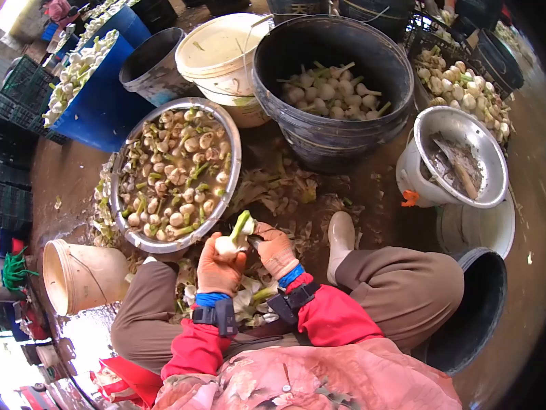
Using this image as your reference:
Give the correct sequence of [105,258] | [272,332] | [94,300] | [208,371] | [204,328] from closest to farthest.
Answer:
[208,371], [204,328], [272,332], [94,300], [105,258]

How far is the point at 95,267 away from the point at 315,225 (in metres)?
0.846

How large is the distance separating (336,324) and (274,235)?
0.670 ft

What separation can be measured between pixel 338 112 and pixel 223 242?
18.35 inches

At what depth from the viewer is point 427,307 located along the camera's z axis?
0.215 metres

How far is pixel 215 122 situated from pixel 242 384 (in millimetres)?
700

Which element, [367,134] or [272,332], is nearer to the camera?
[367,134]

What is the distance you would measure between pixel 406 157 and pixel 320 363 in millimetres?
606

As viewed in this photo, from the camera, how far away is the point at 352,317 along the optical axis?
28.7 centimetres

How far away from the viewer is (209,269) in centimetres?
39.0

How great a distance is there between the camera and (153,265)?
20.57 inches

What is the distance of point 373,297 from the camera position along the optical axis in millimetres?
311

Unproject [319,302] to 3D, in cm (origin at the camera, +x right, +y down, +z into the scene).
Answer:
(8.6, 17.2, 34.0)

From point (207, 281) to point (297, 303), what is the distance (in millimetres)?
178

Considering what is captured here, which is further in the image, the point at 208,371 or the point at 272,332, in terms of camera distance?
the point at 272,332

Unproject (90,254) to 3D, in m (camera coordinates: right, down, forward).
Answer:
(-0.719, 0.205, 0.579)

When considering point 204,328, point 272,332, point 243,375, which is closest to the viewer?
point 243,375

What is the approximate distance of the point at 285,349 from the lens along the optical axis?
0.279 metres

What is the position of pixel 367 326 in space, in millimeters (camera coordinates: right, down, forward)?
(154, 191, 266)

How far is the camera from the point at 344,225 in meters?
0.629

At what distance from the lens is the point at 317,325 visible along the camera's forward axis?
0.315 m

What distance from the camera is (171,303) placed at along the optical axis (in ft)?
1.667

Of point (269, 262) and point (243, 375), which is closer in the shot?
point (243, 375)
